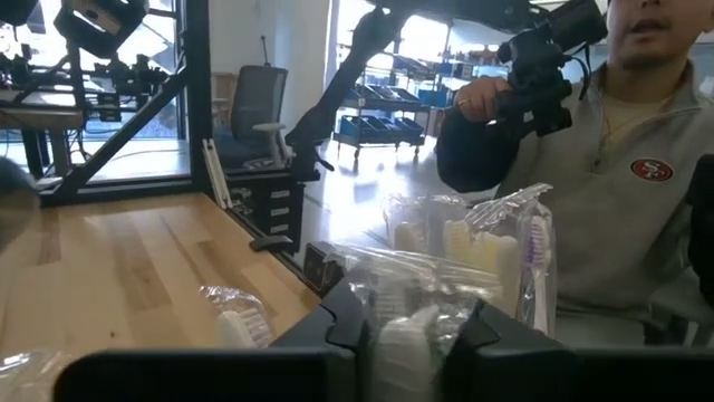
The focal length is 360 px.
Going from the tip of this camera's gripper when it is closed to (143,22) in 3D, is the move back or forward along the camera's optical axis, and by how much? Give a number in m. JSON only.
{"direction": "forward", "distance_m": 0.122}

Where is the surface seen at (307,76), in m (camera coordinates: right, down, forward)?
(-0.621, -1.528, 4.314)

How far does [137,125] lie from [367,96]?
14.181 ft

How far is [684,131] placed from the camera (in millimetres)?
640

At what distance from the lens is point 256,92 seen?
265.4cm

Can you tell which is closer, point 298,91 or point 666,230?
point 666,230

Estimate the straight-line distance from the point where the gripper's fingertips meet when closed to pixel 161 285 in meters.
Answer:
0.39

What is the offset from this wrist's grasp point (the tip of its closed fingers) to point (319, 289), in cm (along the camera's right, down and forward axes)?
(-5.6, 7.9, 30.7)

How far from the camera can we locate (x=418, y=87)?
16.675 feet

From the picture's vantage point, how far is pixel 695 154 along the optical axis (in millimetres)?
625

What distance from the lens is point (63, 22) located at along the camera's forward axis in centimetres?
22.1

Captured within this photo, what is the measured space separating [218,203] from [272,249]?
221 mm

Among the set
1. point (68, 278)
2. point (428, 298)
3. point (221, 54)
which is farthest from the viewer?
point (221, 54)

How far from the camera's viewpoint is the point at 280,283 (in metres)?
0.44

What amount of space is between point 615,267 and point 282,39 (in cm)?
421.0

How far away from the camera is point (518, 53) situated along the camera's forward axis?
1.770 feet

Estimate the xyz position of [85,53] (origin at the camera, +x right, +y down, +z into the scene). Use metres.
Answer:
(-0.185, -0.102, 0.241)

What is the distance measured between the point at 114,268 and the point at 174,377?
49.0 centimetres

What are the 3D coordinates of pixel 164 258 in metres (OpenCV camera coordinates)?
(-0.254, 0.070, 0.469)

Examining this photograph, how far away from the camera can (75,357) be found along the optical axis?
0.980 feet

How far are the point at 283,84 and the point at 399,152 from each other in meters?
2.76

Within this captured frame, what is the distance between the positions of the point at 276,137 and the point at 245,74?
552 millimetres

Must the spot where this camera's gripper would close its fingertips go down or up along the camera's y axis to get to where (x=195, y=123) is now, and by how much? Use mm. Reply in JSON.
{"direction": "up", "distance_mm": 173}

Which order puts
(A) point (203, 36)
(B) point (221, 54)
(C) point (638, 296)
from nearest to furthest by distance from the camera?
(A) point (203, 36), (C) point (638, 296), (B) point (221, 54)

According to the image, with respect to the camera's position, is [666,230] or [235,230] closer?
[235,230]

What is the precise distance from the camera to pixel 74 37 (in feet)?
0.75

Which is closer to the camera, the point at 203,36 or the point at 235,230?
the point at 235,230
